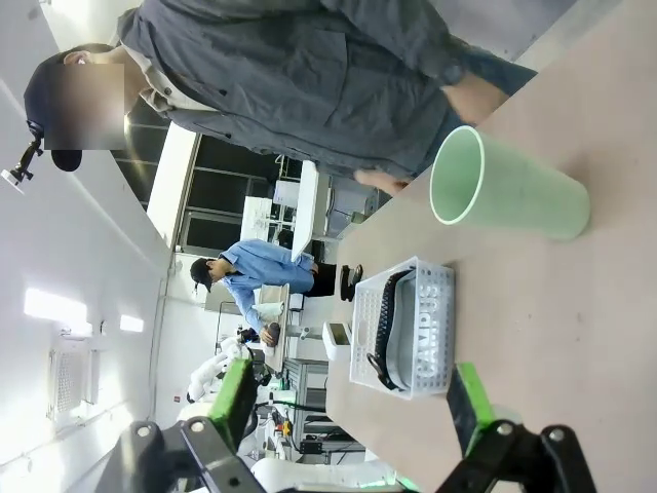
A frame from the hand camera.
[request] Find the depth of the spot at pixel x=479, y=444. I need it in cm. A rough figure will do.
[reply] 9 cm
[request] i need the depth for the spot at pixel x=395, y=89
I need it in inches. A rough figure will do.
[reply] 23 in
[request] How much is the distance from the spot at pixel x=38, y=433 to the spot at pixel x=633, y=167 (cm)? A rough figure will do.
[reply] 447 cm
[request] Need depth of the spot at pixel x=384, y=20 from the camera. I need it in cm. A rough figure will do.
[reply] 46 cm
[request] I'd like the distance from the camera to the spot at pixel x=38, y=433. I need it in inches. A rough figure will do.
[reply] 108 in
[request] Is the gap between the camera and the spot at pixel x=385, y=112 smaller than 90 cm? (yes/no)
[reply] yes
